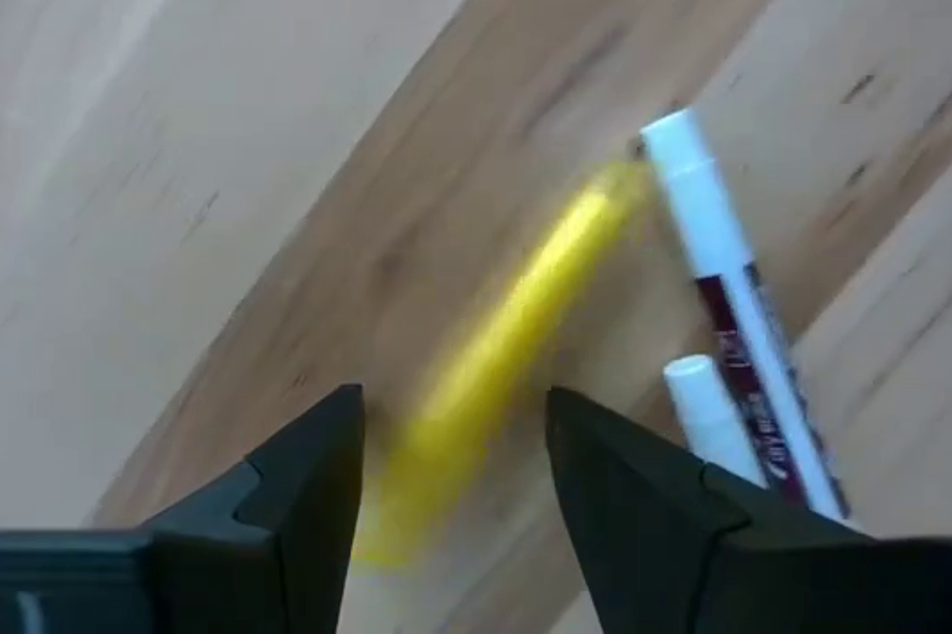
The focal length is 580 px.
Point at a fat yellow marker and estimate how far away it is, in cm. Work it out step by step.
Location: (437, 454)
Edges: (370, 562), (616, 163)
Apparent size = sqrt((616 - 370)**2 + (562 - 163)**2) = 469 px
Physical size ~ 9.0 cm
Depth = focal length * physical size / apparent size = 580 * 9.0 / 469 = 11.1 cm
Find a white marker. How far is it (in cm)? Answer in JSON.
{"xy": [759, 373], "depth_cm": 10.1}
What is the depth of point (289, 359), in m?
0.11
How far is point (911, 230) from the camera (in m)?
0.10
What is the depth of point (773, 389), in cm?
10.1
